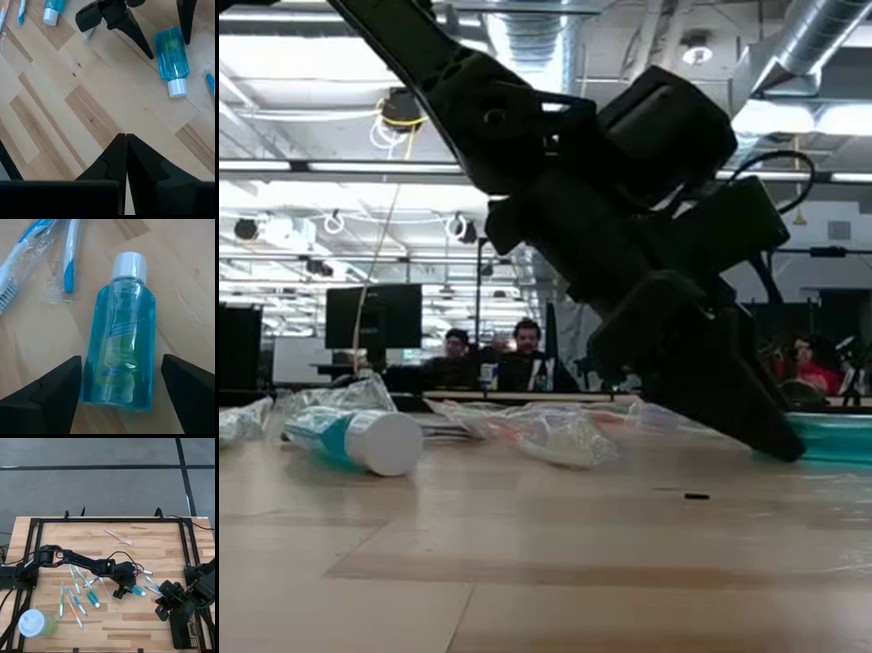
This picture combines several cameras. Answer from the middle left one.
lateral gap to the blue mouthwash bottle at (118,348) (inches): left 0.2
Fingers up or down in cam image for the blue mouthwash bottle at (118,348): up
